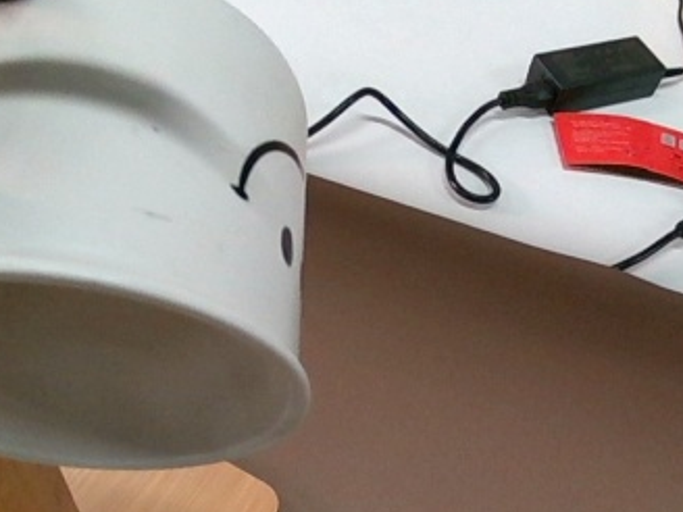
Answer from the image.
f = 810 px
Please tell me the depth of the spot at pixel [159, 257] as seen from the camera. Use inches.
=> It's roughly 6 in from the lens.
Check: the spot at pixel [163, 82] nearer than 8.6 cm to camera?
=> No.
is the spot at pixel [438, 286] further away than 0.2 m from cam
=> Yes.
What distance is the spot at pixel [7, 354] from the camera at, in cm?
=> It's about 19 cm away.
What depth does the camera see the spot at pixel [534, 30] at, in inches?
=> 28 in from the camera.
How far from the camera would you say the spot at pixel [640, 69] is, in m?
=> Roughly 0.65 m from the viewpoint.
